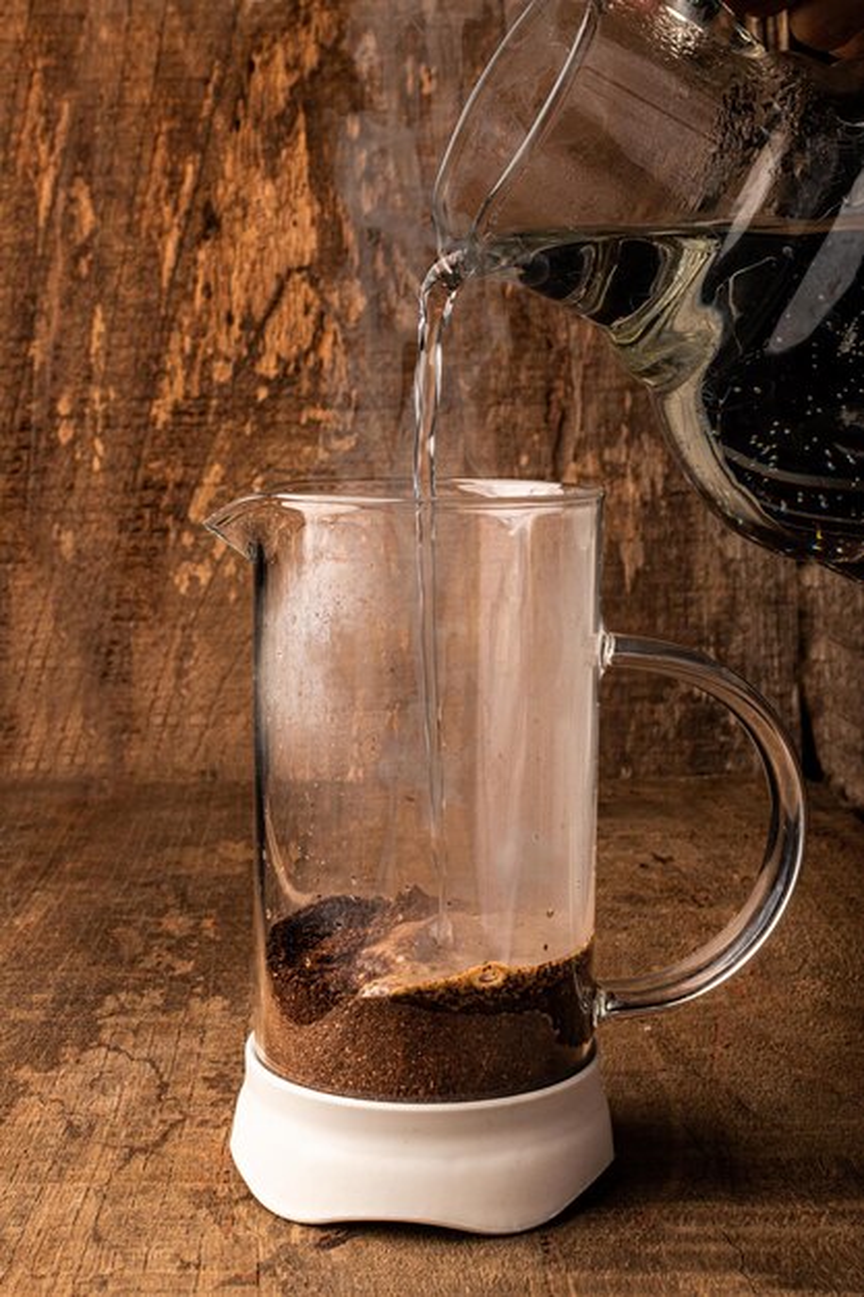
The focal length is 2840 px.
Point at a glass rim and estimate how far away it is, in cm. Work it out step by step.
Pixel: (405, 494)
Endpoints: (222, 510), (599, 494)
Size in the image = √((599 - 222)² + (510 - 494)²) = 377 px
Physical size ≈ 10.1 cm
Depth = focal length × physical size / size in the image = 2840 × 10.1 / 377 = 76.1 cm
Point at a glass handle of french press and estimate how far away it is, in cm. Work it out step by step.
Pixel: (778, 842)
Endpoints: (711, 987), (732, 672)
Size in the image = √((732 - 711)² + (987 - 672)²) = 316 px
Physical size ≈ 8.5 cm
Depth = focal length × physical size / size in the image = 2840 × 8.5 / 316 = 76.4 cm
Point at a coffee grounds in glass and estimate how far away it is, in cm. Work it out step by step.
Pixel: (413, 1016)
Endpoints: (264, 987), (591, 1045)
Size in the image = √((591 - 264)² + (1045 - 987)²) = 332 px
Physical size ≈ 8.8 cm
Depth = focal length × physical size / size in the image = 2840 × 8.8 / 332 = 75.3 cm
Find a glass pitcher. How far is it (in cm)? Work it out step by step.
Pixel: (458, 867)
Endpoints: (440, 1221), (458, 481)
Size in the image = √((458 - 440)² + (1221 - 481)²) = 740 px
Physical size ≈ 19.8 cm
Depth = focal length × physical size / size in the image = 2840 × 19.8 / 740 = 76.0 cm
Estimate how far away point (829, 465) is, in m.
0.781
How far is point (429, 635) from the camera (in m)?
0.762
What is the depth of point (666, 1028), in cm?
87.7
